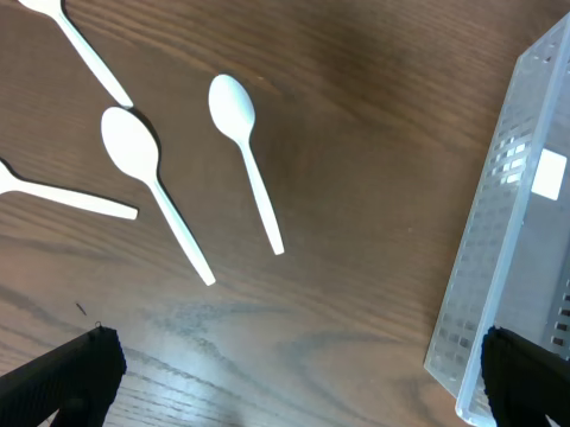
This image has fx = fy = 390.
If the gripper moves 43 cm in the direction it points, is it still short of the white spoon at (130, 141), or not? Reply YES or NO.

NO

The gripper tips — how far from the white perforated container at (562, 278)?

Approximately 14.3 in.

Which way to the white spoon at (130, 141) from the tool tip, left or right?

Easy: left.

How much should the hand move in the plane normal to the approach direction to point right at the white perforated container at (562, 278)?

Shift 9.8 in right and 5.5 in down.

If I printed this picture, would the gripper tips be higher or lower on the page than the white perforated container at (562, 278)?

In the picture, the gripper tips appear lower than the white perforated container at (562, 278).

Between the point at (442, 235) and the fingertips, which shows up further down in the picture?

In the picture, the fingertips appear further down.

